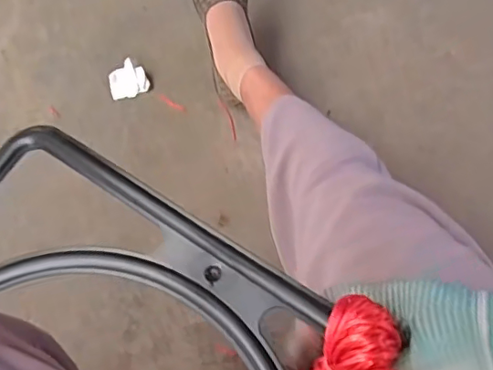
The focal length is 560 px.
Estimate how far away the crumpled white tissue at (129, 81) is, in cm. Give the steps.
Edges: (110, 93), (149, 77)
Actual size ≈ 7.0 cm
Apparent size = √((149 − 110)² + (93 − 77)²) = 42 px
Distance = focal length × actual size / apparent size = 560 × 7.0 / 42 = 93.3 cm
